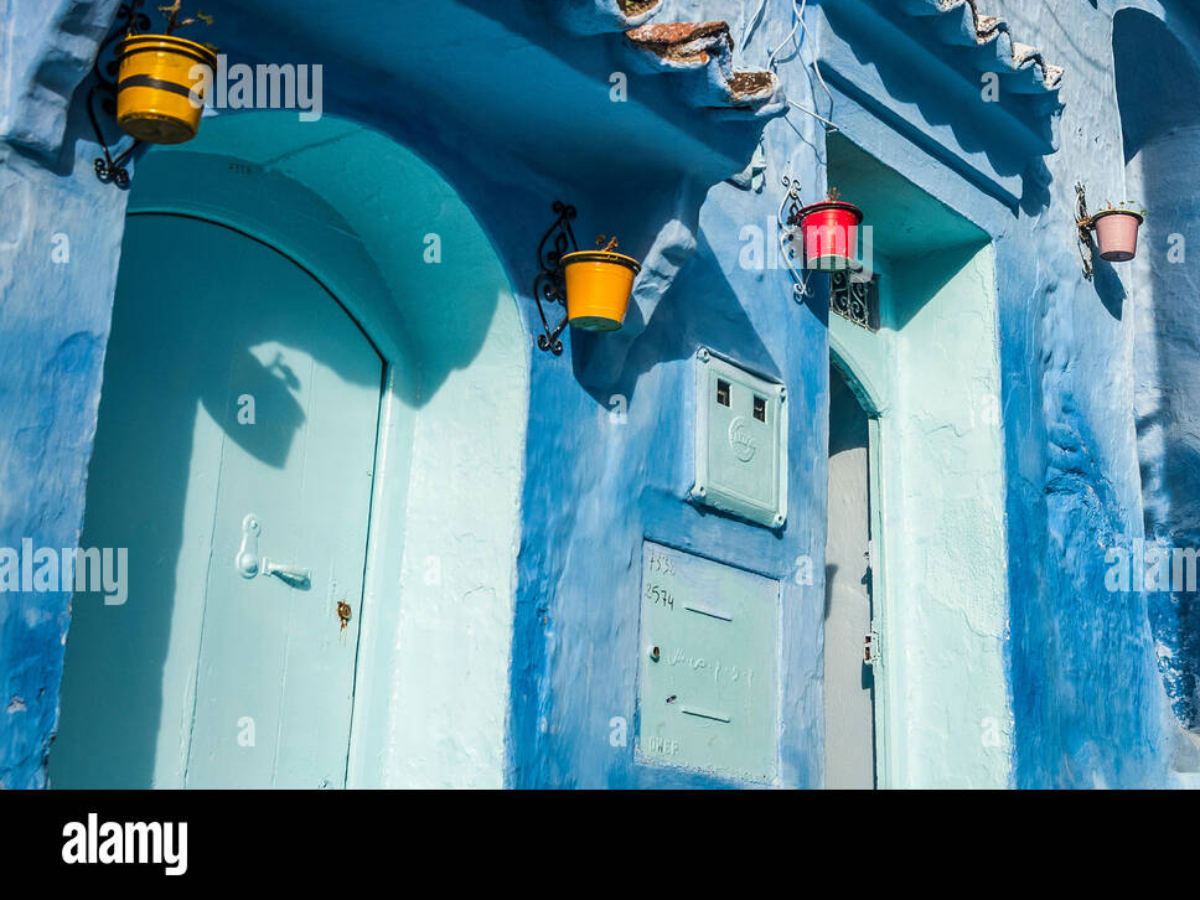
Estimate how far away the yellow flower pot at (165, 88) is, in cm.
347.7
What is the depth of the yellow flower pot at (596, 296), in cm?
455.5
